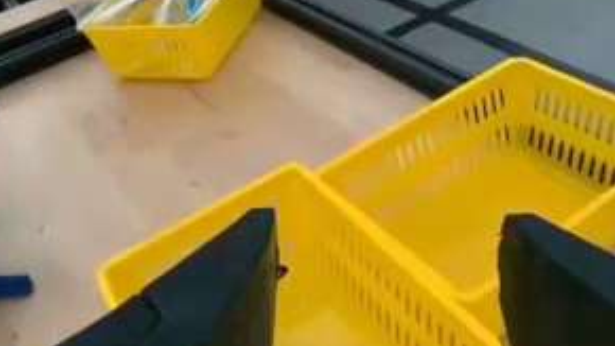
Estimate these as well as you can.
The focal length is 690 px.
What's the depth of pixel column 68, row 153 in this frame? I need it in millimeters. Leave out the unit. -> 508
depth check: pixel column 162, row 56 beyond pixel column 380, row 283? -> yes
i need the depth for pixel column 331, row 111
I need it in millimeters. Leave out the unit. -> 488
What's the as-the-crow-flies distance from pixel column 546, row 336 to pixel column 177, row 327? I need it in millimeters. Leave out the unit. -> 48
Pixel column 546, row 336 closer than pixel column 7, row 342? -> yes
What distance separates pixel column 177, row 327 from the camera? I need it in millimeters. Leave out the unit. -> 68
